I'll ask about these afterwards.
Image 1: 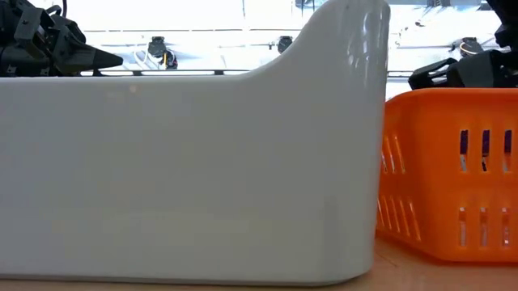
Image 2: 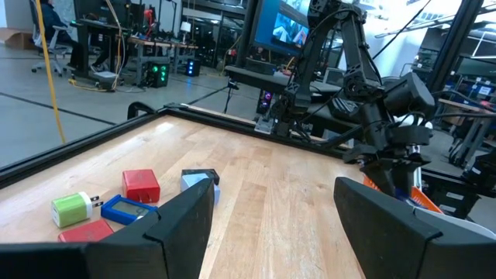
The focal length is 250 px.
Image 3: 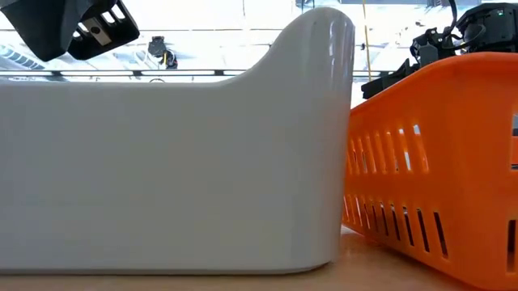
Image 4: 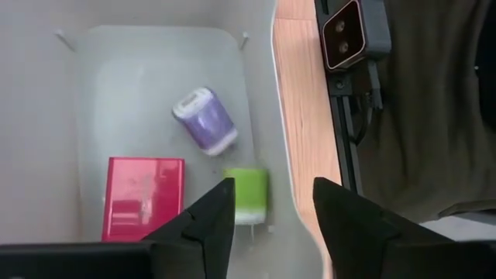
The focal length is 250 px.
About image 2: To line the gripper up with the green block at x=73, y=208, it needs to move two hundred twenty-one millimetres left.
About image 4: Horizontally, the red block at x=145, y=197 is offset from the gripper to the left.
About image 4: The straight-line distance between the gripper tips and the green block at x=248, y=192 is sixty millimetres.
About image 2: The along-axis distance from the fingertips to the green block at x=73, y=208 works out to one hundred fifty-four millimetres.
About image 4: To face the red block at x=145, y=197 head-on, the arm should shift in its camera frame down.
